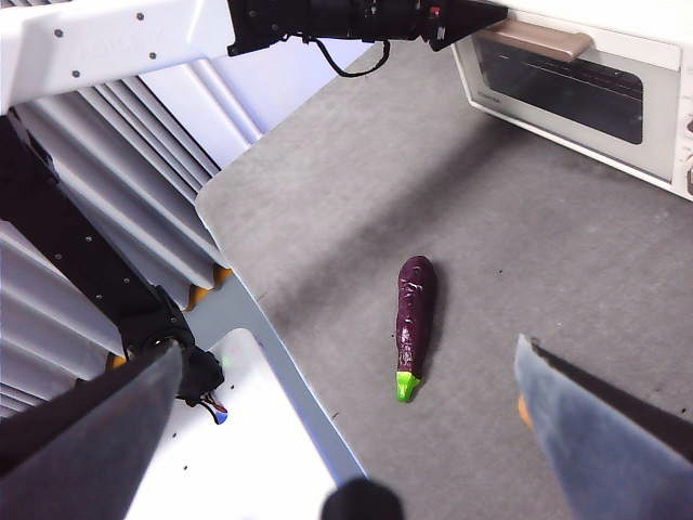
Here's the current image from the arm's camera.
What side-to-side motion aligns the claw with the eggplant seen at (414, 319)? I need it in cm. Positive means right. +6.4
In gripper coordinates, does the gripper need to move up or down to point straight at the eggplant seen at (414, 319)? down
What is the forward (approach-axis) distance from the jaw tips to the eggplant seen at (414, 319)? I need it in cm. 36.6
